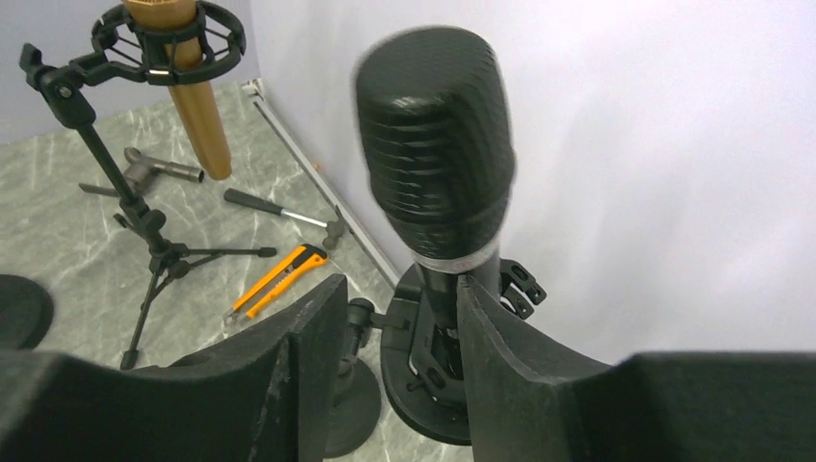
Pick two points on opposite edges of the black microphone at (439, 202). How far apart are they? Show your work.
Real size ~ 3.8 cm
Edge pixels: (384, 211), (509, 191)
Size in the image = sqrt((509 - 384)**2 + (211 - 191)**2) = 127 px
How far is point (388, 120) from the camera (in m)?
0.101
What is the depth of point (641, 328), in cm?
30.8
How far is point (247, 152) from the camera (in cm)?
61.5
